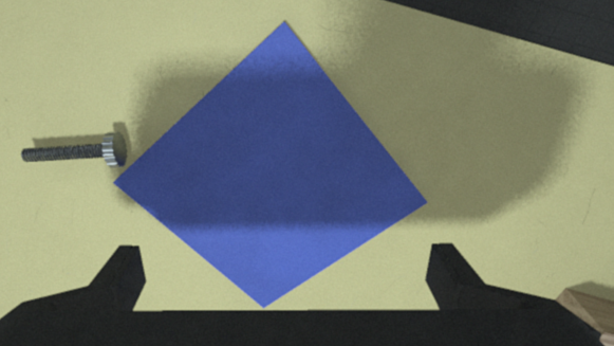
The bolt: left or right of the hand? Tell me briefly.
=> Confirmed: left.
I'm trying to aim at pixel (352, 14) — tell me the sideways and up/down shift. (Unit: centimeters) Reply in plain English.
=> 2.4 cm to the right and 8.6 cm up to line up with pixel (352, 14).
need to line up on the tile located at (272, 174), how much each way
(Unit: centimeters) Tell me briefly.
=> About 0.5 cm to the left and 2.3 cm up.
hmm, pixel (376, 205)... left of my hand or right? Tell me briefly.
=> Looks like right.
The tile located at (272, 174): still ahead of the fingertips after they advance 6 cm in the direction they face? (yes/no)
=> No
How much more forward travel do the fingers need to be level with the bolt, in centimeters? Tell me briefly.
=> Something like 1.9 cm.
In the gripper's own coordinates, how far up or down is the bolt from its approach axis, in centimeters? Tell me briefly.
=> 3.8 cm up in the wrist view.
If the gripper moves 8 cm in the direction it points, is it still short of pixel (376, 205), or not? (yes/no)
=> No
